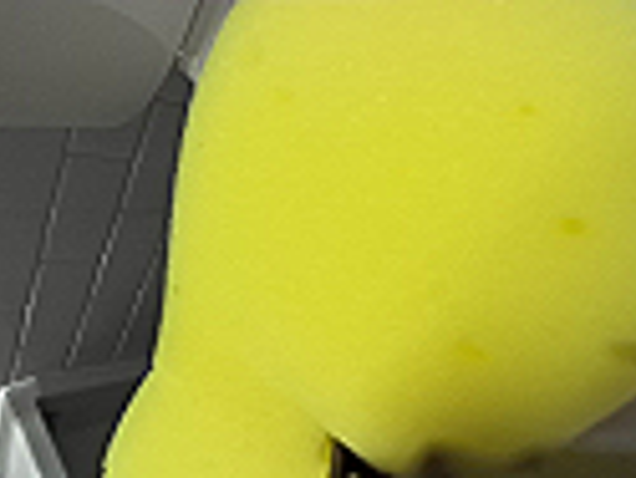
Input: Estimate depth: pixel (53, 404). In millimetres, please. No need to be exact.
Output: 673 mm
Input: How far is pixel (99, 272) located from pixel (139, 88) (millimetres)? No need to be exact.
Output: 400 mm
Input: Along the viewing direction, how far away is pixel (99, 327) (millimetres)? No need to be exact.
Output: 680 mm
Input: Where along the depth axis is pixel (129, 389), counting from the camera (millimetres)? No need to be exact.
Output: 782 mm
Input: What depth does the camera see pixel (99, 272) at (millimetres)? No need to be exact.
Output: 603 mm
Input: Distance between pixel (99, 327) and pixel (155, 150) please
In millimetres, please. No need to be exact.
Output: 324 mm
